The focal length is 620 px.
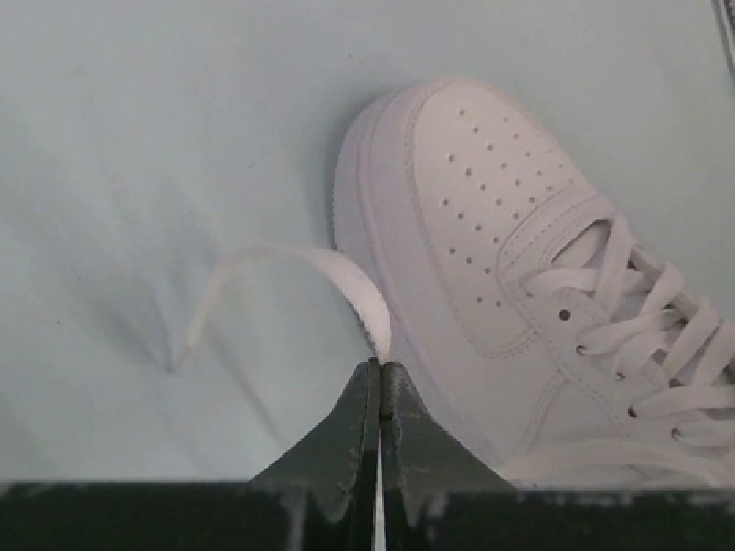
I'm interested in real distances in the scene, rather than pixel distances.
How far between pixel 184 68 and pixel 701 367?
0.700 ft

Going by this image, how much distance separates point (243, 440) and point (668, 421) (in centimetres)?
14.9

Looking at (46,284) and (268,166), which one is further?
(268,166)

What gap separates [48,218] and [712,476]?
9.15 inches

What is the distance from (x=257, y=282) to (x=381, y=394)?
0.419ft

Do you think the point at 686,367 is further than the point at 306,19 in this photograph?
No

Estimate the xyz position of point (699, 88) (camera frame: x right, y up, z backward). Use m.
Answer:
(0.191, 0.107, -0.349)

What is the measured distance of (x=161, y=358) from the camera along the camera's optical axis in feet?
0.730

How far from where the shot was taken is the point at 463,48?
28.9cm

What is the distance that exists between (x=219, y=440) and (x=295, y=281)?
67 millimetres

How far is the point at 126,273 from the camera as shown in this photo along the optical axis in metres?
0.222

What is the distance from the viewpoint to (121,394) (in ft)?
0.710

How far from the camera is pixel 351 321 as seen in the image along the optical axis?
0.251 meters

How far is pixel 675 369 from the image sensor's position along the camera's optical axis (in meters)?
0.197

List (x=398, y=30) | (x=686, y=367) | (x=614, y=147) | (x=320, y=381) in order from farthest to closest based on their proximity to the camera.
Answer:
(x=614, y=147) → (x=398, y=30) → (x=320, y=381) → (x=686, y=367)

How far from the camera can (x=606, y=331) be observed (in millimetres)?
198

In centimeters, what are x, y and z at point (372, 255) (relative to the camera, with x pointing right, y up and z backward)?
(0.2, 0.7, -23.4)

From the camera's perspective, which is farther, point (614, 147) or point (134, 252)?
point (614, 147)

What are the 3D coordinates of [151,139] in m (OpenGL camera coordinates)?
(-0.079, 0.050, -0.231)

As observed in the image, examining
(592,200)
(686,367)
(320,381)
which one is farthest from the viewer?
(320,381)

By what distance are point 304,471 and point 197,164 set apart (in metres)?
0.177

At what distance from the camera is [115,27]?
23.1 cm

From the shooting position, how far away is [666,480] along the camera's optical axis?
0.615 feet
